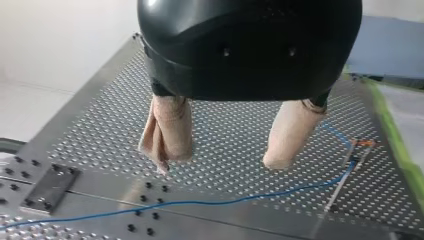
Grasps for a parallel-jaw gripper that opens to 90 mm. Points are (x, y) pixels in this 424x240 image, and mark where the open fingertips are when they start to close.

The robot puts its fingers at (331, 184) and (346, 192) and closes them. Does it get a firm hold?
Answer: Yes

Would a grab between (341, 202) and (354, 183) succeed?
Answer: No

